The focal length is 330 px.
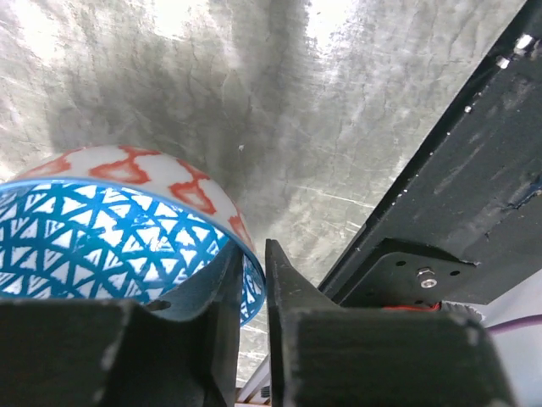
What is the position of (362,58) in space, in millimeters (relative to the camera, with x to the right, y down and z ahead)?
(36, -56, 126)

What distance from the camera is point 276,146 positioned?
15.6cm

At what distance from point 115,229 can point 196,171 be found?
2.70 inches

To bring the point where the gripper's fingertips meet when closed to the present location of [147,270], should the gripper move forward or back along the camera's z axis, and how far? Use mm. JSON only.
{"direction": "forward", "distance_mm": 30}

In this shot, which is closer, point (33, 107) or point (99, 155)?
point (99, 155)

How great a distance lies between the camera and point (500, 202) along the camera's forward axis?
0.576ft

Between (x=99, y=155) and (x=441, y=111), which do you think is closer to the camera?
(x=99, y=155)

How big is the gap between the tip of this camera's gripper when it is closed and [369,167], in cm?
6.9

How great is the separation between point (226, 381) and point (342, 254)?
14.1 cm

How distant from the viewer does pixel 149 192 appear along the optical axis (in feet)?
0.33

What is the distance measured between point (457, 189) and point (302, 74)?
0.340 feet

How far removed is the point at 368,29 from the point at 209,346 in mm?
116

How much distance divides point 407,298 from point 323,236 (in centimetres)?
9.1

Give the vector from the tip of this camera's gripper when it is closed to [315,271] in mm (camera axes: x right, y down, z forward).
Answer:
(38, 29, 84)

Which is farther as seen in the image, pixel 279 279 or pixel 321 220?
pixel 321 220

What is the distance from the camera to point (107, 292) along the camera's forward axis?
17.3 cm

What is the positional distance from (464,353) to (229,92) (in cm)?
12.7

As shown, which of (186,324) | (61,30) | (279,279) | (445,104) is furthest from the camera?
(445,104)

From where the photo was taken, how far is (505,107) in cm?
13.8

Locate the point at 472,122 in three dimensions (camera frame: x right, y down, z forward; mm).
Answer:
(89, -36, 144)

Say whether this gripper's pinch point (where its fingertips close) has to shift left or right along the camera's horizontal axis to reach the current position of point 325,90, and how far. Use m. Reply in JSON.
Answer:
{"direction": "right", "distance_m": 0.029}

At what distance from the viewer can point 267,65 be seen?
12.8 cm

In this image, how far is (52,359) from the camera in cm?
3.0

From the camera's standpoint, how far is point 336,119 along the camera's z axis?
145 mm

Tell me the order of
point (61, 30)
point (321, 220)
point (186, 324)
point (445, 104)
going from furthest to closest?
1. point (321, 220)
2. point (445, 104)
3. point (61, 30)
4. point (186, 324)

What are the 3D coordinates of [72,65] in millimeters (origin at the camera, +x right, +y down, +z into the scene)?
(-77, -55, 128)

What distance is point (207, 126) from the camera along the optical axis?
148 millimetres
